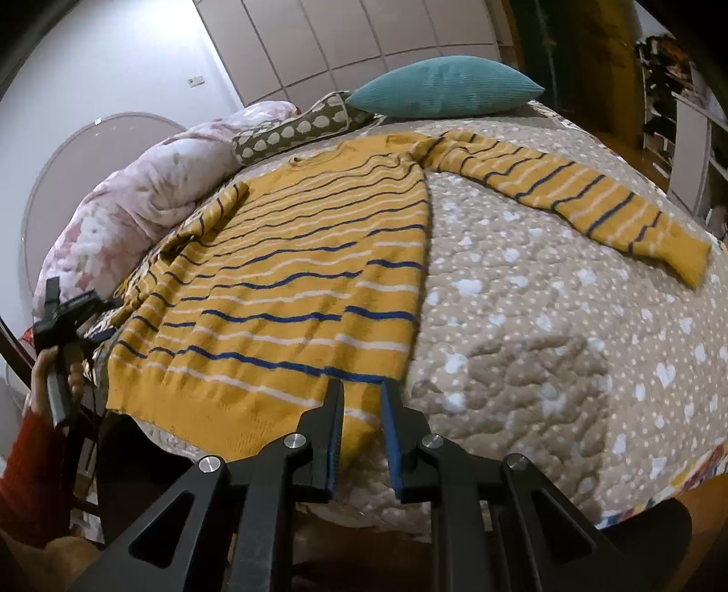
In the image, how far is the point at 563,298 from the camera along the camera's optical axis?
0.156 meters

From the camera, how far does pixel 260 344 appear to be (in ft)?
0.673

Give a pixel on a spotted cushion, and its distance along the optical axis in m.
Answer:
(291,132), 0.608 m

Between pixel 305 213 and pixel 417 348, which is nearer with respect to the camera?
pixel 417 348

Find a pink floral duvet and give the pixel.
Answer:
(127, 205)

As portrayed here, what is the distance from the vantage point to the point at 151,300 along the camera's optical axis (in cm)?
29.1

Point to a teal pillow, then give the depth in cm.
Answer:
(446, 86), 41.1 cm

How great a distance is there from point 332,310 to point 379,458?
10.6 cm

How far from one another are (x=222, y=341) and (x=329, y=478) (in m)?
0.187

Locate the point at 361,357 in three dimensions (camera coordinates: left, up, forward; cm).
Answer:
(-0.1, -2.6, 17.1)

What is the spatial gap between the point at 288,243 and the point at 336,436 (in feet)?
0.812

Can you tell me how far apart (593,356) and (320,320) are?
0.187 m

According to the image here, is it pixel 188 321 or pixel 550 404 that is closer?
pixel 550 404

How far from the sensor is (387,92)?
0.458 meters

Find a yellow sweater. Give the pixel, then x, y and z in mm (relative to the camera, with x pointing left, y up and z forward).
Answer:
(296, 283), at (55, 27, 236)

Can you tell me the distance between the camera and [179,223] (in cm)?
63.4

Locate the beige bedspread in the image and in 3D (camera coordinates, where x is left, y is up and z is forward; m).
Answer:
(546, 318), at (-0.121, -0.003, 0.153)

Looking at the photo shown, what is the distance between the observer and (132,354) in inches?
9.71

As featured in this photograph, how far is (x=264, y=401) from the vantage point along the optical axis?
172 millimetres

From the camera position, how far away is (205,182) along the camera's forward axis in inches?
26.68

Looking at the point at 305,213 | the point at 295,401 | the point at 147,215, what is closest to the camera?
the point at 295,401

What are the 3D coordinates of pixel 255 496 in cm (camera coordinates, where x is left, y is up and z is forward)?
(2.6, -4.5, 5.5)
